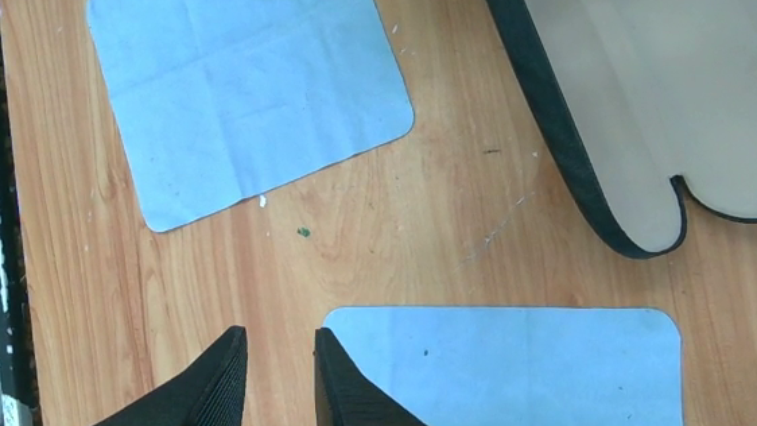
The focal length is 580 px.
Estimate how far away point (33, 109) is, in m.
0.310
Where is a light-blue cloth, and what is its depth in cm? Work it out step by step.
Pixel: (249, 68)
Edge pixels: (113, 111), (376, 13)
Size in the image = √((376 - 113)² + (111 - 13)²) = 281 px
Real size ≈ 13.8 cm
Depth = focal length · real size / size in the image = 580 · 13.8 / 281 = 28.5 cm
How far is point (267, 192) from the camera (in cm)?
27.0
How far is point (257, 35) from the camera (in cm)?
27.5
